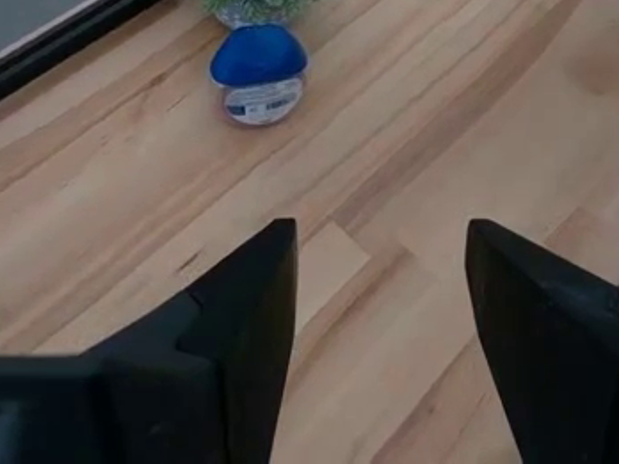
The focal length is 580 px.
How far does the hand need to go straight ahead to be even with the blue-capped bottle at <257, 66>, in inches? Use a full sentence.
Answer:
The approach depth from the fingertips to the blue-capped bottle at <257, 66> is about 11.9 inches.
What left-right shift would put the TCP in line with the blue-capped bottle at <257, 66>, in inches? Use a full sentence.
Answer:
Seen from the wrist camera, the blue-capped bottle at <257, 66> is offset from the fingertips by 2.6 inches left.
